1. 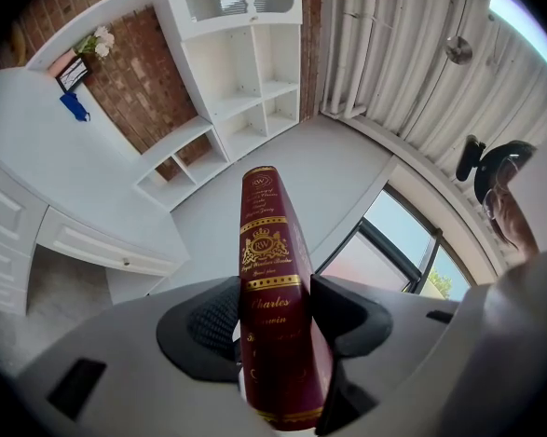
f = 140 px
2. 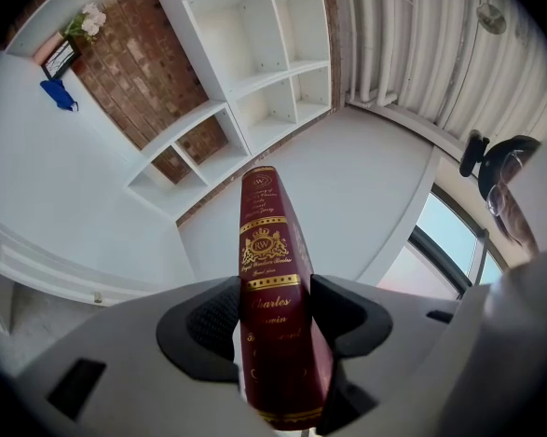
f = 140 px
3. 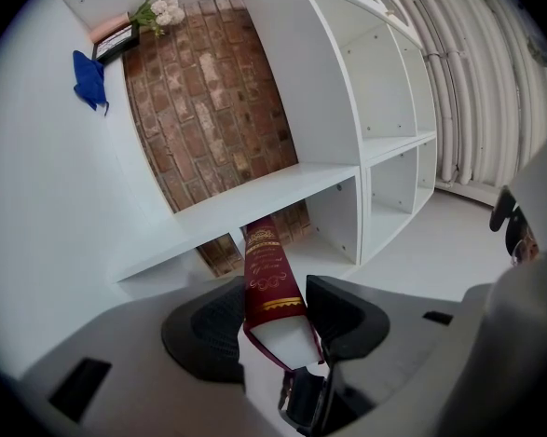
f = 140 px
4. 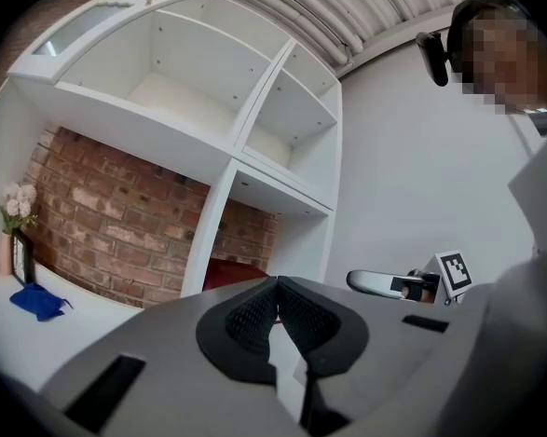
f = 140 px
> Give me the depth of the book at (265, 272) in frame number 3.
10.3 centimeters
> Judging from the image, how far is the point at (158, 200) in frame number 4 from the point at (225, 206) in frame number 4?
22.4 centimeters
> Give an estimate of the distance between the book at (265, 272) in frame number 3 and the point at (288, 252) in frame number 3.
38.3 centimeters
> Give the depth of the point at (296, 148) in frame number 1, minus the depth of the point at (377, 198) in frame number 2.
53.4 centimeters
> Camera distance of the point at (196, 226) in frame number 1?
104.4 centimeters
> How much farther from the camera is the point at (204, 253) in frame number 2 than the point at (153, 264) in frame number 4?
49.1 centimeters
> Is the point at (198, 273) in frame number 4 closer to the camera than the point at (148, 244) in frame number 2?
Yes
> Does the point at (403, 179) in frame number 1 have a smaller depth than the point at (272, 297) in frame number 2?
No
